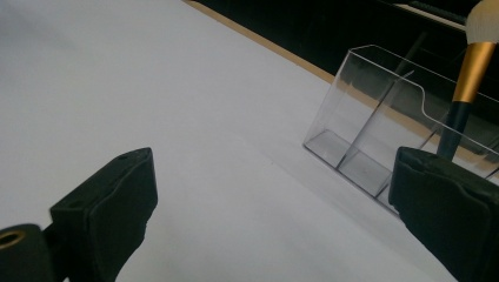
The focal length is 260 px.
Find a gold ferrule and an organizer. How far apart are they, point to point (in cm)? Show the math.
Gold ferrule: at (479, 49), depth ≈ 19.1 cm
Organizer: at (384, 109), depth ≈ 19.4 cm
Difference across the image ≈ 8.3 cm
Depth difference = 19.4 − 19.1 = 0.3 cm
Total distance = √(difference across the image² + depth difference²) = √(8.3² + 0.3²) = 8.3 cm
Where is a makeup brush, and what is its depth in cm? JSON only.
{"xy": [483, 21], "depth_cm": 18.8}
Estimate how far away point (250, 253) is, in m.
0.160
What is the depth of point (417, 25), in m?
0.909
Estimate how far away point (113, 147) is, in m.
0.197
